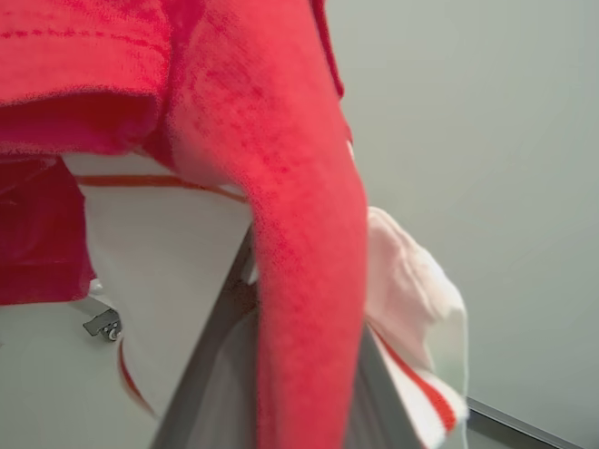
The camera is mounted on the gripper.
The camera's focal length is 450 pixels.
The surface at [555, 354] from the surface at [542, 272], distance, in cm?
approx. 12.4 cm
What depth does the camera see the surface at [542, 272] at, in cm?
approx. 58.1 cm
From this vantage point, how far off is the surface at [572, 152], in cm?
approx. 50.9 cm
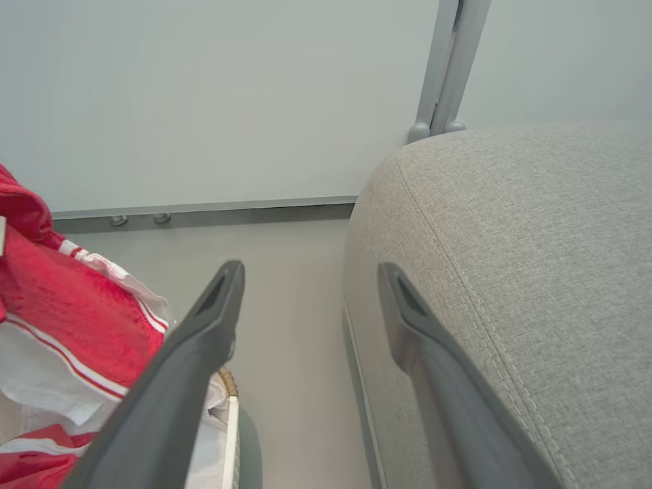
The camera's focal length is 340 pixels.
The surface at [429, 346] from the surface at [602, 210], distance, in cm?
approx. 25.4 cm
What depth does the camera see the surface at [429, 346] at, in cm?
approx. 7.6 cm
From this vantage point, how far off is the surface at [322, 149], in cm?
approx. 65.3 cm
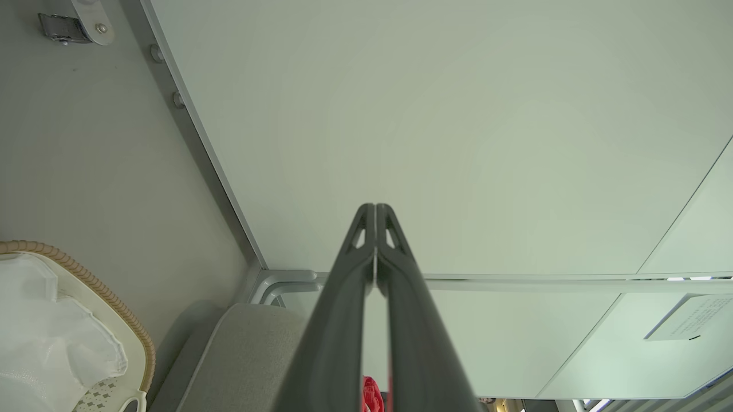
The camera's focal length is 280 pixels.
The surface at [533, 384] from the surface at [67, 27], distance, in cm?
approx. 181.9 cm
What depth does the camera see the surface at [631, 317] at, in cm?
approx. 84.4 cm
From this vantage point, how far off is the surface at [533, 384], in cm?
approx. 119.9 cm
